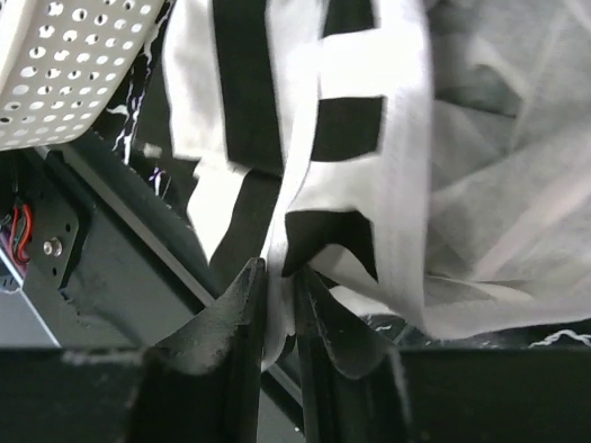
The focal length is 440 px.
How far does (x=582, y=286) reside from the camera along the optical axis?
0.147 meters

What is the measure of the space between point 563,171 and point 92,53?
8.61 inches

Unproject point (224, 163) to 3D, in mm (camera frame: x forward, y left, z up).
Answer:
(158, 26, 21)

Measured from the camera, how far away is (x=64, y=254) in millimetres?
309

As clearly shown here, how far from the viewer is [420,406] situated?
0.101 feet

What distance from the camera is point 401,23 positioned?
0.378 ft

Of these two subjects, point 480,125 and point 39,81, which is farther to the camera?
point 39,81

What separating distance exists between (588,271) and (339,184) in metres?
0.092

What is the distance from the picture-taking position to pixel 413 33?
11.4 centimetres

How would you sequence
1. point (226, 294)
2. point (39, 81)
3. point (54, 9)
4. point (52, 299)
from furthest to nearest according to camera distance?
point (52, 299), point (39, 81), point (54, 9), point (226, 294)

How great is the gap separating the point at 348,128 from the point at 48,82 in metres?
0.175

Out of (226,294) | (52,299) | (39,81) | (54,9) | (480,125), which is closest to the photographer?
(226,294)

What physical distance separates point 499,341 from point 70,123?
0.833 ft

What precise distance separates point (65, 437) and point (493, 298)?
0.144m

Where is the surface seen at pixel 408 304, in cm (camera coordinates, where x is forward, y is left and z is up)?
(12.9, -3.3, -2.4)

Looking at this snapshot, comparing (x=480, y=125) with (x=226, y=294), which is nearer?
(x=226, y=294)

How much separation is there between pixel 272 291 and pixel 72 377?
0.096 metres

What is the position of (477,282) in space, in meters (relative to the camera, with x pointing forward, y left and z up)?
(0.153, -0.063, -0.021)

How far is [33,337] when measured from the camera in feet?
1.178

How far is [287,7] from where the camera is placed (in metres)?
0.139

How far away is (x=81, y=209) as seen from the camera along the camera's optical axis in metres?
0.301

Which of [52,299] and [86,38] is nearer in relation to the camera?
[86,38]

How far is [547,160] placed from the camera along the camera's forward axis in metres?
0.138
